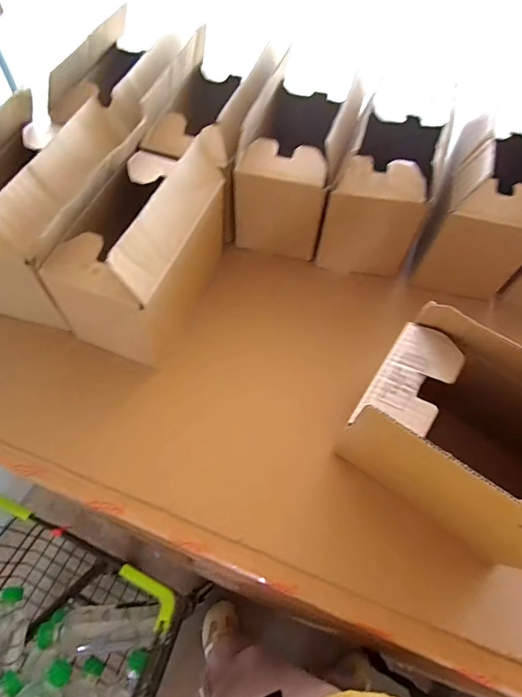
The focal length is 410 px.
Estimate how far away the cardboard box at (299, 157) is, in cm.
64.0
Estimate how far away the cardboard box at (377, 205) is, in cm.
62.7
